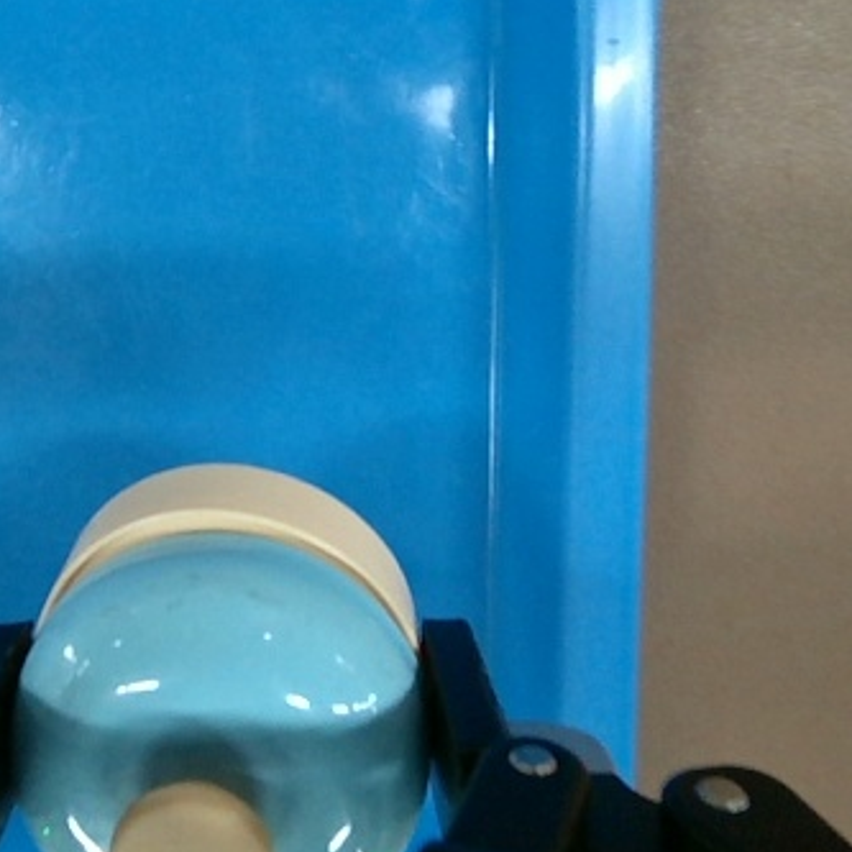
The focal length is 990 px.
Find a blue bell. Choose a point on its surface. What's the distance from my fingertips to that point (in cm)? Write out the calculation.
Where the fingertips would meet: pixel (224, 664), depth ~ 16.4 cm
Blue bell: pixel (221, 646), depth ~ 12.2 cm
Forward = object depth - fingertip depth = 12.2 - 16.4 = -4.2 cm
Right of the fingertips ~ 0.2 cm
Down from the fingertips ~ -1.7 cm
Total distance = sqrt(forward**2 + right**2 + down**2) = sqrt((-4.2)**2 + 0.2**2 + (-1.7)**2) = 4.5 cm
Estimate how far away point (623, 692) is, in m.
0.182
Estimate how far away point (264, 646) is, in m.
0.123
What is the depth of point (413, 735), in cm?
12.9
